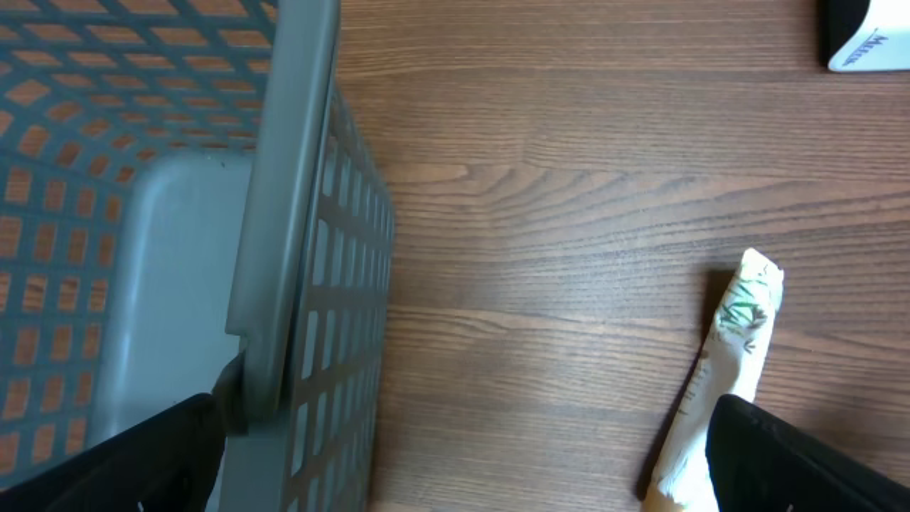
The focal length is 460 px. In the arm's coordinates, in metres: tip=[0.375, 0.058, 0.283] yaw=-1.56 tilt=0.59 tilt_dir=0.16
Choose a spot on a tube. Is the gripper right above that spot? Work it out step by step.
Tube: at (734, 350)
Going straight down, the gripper lands at: (488, 342)
Offset right in the image ≈ 0.175 m
Offset up in the image ≈ -0.001 m
Image right, in the arm's axes = (cos(yaw), sin(yaw)) = (cos(-1.56), sin(-1.56)) = (0.011, -1.000)
Image up, in the arm's axes = (-sin(yaw), cos(yaw)) = (1.000, 0.011)
Move = offset right × image right + offset up × image up = 0.175 × (0.011, -1.000) + (-0.001) × (1.000, 0.011) = (0.001, -0.175) m
New position = tip + move = (0.375, 0.058) + (0.001, -0.175) = (0.376, -0.117) m
Length of the move = √(0.001² + (-0.175)²) = 0.175 m
Lined up (within 0.02 m)? 0.175 ≥ 0.02, so no
